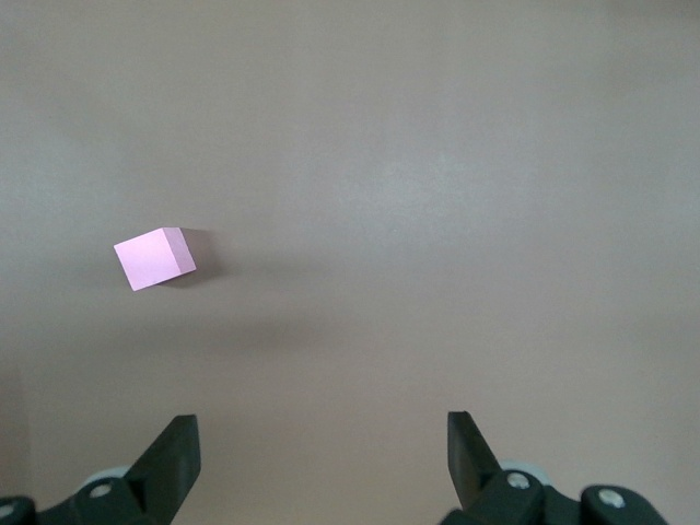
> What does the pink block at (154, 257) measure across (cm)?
Somewhere near 7.6 cm.
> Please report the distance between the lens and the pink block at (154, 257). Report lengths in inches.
It's about 19.5 in away.
